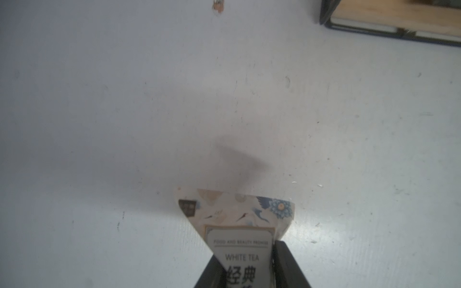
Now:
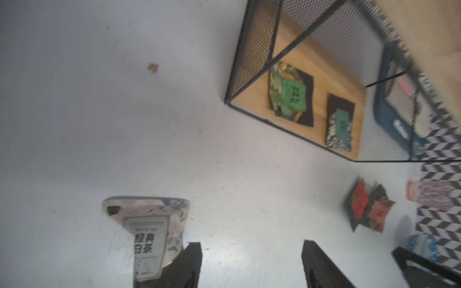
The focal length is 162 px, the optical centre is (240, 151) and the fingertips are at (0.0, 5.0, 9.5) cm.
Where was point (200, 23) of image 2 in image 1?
out of view
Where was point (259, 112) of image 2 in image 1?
[389, 16]
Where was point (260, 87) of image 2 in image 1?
out of view
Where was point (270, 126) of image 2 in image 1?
[409, 42]
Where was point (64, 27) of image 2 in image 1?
out of view
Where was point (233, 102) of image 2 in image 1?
[335, 15]
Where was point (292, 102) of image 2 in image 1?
out of view
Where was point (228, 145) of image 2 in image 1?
[332, 93]
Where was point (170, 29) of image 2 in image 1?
out of view
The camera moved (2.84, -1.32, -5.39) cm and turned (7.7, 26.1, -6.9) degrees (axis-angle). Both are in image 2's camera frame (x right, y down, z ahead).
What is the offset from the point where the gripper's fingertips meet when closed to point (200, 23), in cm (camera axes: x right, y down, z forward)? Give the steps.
Match in image 1: out of view, so can't triangulate
Depth by eye ≈ 19.9 cm
Right of the camera ≈ -5.0 cm
Down from the camera ≈ -14.8 cm
From the fingertips = (right, down, depth) − fingertips = (-5.0, -14.8, 19.9) − (0.0, 5.0, 9.5) = (-5.0, -19.8, 10.4) cm
Between the fingers? no
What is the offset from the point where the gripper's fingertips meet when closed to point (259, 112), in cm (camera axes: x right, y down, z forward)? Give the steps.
Match in image 1: (389, 16)
Lens distortion: small
Corrected for the turn = (389, 16) rotated by (-7.7, -26.1, 6.9) degrees = (291, 84)
Disparity in x = 291 − 259 = 32 px
Pixels from centre = 291 − 240 = 51 px
Depth = (focal length × move right − pixels from centre × move ahead) / disparity = (162 × 2.84 − 51 × (-5.39)) / 32 = (460.08 − (-274.89)) / 32 = 734.97 / 32 = 23.0 cm
Right of the camera ≈ 2.8 cm
Down from the camera ≈ -5.2 cm
From the fingertips = (right, down, depth) − fingertips = (2.8, -5.2, 23.0) − (0.0, 5.0, 9.5) = (2.8, -10.2, 13.5) cm
Between the fingers? no
